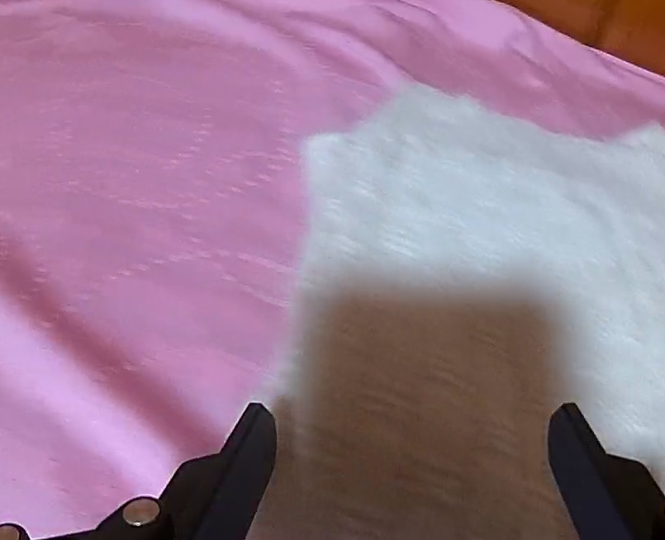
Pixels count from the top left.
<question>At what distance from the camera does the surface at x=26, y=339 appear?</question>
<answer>18 cm</answer>
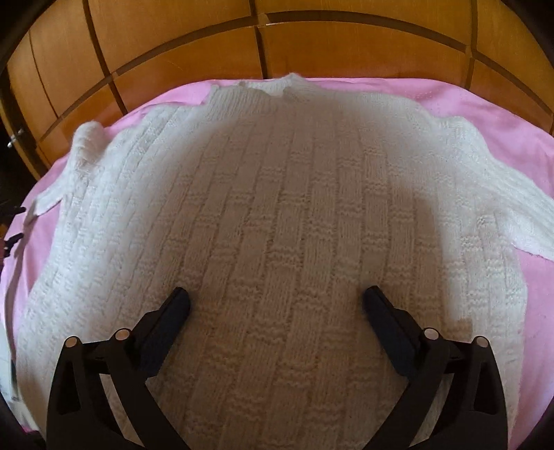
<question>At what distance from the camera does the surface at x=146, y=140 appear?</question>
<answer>19 cm</answer>
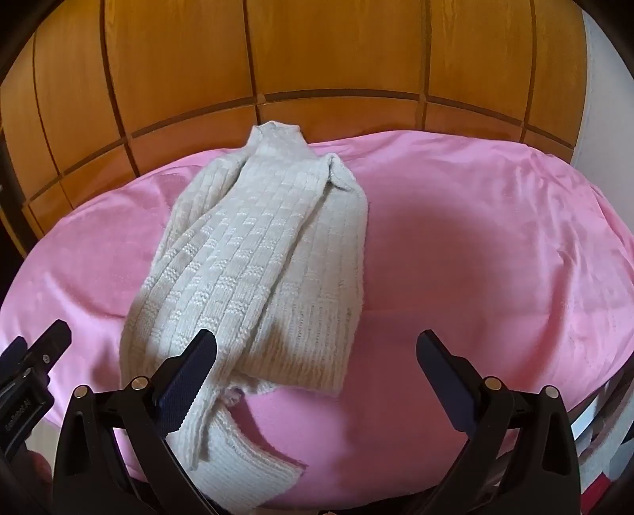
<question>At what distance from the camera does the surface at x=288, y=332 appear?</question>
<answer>18 cm</answer>
